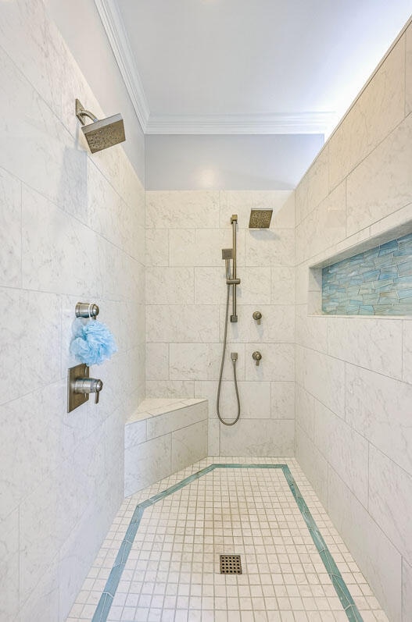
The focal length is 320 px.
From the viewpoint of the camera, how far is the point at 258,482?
7.26 feet

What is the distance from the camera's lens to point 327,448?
188 cm

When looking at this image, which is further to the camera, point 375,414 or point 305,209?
point 305,209

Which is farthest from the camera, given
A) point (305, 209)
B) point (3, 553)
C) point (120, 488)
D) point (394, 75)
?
point (305, 209)

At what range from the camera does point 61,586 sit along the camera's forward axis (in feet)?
3.85

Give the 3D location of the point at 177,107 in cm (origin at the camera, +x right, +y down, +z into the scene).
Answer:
(-22, -154, 245)

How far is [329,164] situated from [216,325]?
1.36 m

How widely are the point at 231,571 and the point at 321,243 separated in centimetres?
177

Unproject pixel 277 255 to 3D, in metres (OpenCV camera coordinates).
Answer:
(0.57, -0.44, 2.59)

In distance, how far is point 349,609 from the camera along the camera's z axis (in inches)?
49.7

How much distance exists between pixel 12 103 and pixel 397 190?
4.14 feet

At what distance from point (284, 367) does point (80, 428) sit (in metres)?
1.70

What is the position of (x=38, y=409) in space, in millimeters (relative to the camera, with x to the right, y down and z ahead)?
(-529, 312, 1026)

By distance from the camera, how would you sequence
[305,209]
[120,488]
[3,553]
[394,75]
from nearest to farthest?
[3,553], [394,75], [120,488], [305,209]

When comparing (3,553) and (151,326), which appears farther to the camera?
(151,326)

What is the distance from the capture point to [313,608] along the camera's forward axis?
1.27 meters

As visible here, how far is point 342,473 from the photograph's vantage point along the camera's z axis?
5.51 feet

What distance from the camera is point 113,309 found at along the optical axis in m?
1.82

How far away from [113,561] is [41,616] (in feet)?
1.61

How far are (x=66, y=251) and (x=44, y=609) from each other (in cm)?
121

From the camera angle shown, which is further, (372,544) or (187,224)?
(187,224)

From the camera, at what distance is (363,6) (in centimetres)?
165

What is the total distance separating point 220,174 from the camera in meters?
2.63
